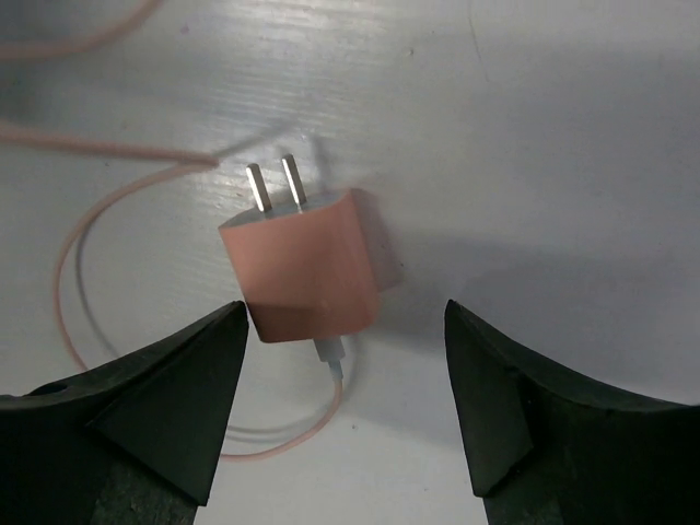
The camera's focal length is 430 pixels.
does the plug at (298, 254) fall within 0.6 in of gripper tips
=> no
